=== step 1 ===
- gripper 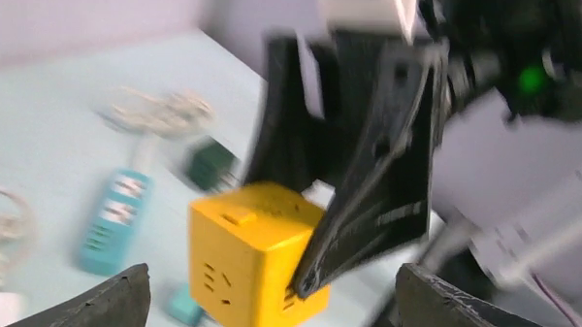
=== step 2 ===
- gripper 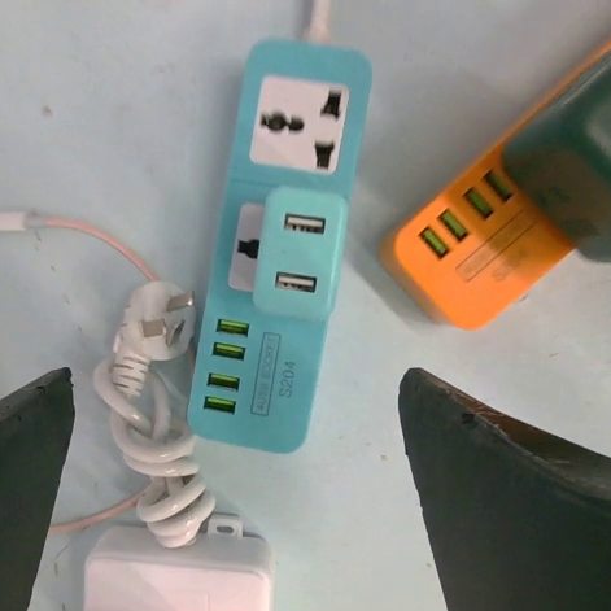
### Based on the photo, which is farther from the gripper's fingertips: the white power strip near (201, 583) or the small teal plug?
The white power strip

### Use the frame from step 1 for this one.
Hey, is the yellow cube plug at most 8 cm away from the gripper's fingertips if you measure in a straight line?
Yep

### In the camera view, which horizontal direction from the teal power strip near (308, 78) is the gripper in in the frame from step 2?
Left

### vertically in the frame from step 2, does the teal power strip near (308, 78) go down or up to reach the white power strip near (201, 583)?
Down

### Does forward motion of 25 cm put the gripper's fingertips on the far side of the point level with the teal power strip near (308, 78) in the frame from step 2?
Yep

